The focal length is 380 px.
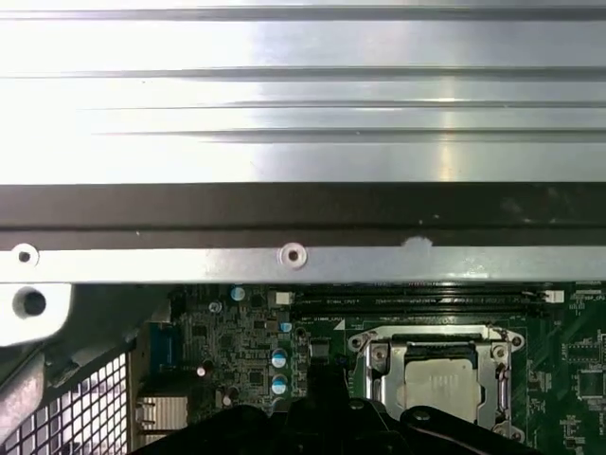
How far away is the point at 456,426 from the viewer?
3.88 inches

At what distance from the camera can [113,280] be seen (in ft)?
0.23

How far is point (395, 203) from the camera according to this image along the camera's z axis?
6.9 cm

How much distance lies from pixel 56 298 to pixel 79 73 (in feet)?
0.72

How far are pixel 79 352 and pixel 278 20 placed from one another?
21.8cm

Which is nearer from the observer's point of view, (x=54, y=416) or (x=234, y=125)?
(x=54, y=416)

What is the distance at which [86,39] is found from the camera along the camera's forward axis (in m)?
0.23

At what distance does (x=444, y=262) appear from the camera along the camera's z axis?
2.75 inches

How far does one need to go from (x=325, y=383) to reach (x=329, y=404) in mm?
16

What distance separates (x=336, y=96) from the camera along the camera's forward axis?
240mm

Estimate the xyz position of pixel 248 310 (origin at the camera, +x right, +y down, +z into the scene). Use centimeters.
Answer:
(-3.1, 4.6, 22.1)

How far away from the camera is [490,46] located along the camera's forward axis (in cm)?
23.9

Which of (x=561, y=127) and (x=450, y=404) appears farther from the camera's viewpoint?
(x=561, y=127)

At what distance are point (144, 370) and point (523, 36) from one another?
30.5 centimetres

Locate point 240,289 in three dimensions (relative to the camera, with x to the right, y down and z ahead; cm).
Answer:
(-3.5, 3.2, 21.2)

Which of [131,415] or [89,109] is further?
[89,109]

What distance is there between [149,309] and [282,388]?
94 millimetres

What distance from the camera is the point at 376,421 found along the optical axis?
0.328 ft

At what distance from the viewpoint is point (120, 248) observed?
7.0 cm

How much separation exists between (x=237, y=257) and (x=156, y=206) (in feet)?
0.06

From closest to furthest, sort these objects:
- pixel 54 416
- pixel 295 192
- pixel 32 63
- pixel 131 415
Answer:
pixel 295 192, pixel 54 416, pixel 131 415, pixel 32 63

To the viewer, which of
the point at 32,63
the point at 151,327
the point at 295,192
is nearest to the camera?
the point at 295,192

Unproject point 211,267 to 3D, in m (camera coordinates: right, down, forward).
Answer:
(-0.017, 0.007, 0.070)
